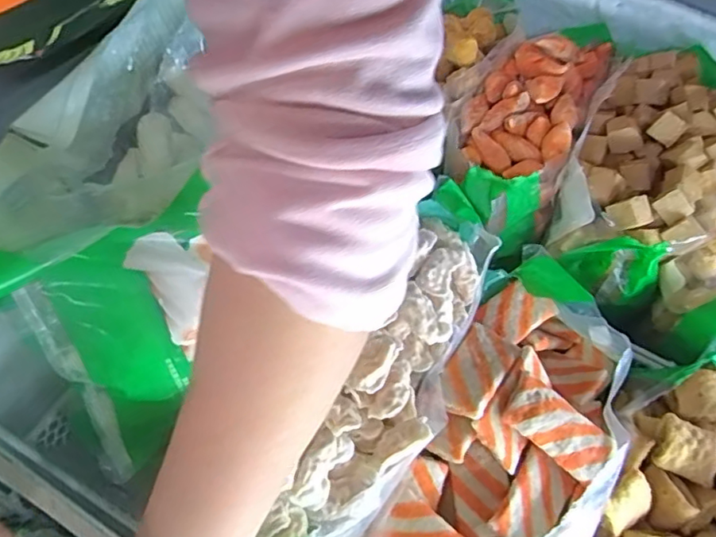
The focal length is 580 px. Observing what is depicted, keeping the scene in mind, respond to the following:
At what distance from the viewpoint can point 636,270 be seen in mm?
459

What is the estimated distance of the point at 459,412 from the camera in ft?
1.26

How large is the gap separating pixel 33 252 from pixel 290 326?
5.09 inches

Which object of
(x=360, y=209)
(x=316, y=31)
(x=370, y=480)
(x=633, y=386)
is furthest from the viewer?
(x=633, y=386)

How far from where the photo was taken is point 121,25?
349 millimetres

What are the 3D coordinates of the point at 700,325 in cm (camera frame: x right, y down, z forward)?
(27.9, 4.6, 45.9)

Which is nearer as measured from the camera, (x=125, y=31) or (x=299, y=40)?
(x=299, y=40)

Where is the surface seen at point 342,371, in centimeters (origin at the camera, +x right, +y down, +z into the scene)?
(-0.6, 4.3, 24.6)

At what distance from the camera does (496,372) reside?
40.1 cm

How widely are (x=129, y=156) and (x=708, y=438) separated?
1.453ft

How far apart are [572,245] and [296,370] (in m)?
0.34

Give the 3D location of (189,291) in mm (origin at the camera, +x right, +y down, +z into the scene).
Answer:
(-101, 14, 353)

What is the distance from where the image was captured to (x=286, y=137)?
198mm

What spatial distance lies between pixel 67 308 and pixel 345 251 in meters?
0.21

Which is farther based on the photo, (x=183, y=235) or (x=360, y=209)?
(x=183, y=235)

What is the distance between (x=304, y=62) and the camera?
0.594 ft

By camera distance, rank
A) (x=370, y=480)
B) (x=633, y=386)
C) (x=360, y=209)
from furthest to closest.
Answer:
(x=633, y=386) → (x=370, y=480) → (x=360, y=209)

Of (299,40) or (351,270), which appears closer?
(299,40)

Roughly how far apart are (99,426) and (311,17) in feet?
1.02

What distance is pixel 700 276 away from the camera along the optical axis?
0.46m

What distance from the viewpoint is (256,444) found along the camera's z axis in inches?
9.59

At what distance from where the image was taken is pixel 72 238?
0.900ft

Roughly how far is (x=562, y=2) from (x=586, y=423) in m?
0.47
